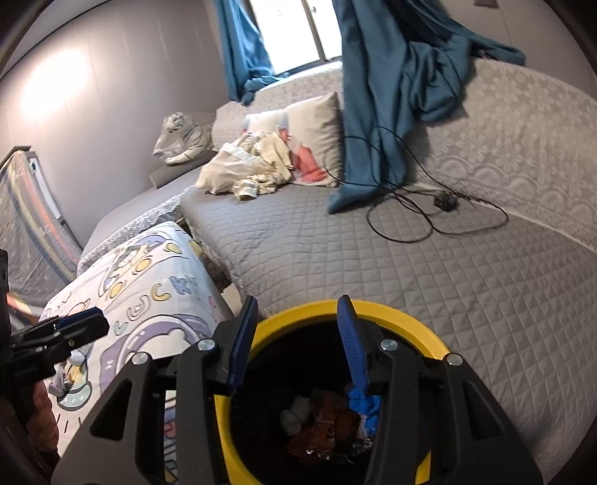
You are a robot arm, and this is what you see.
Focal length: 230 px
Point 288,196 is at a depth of 33.8 in.
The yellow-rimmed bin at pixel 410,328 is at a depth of 9.2 in.
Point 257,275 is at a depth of 22.6 in.
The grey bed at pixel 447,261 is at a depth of 16.2 in.
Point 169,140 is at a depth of 68.4 in.
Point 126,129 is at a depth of 62.6 in.
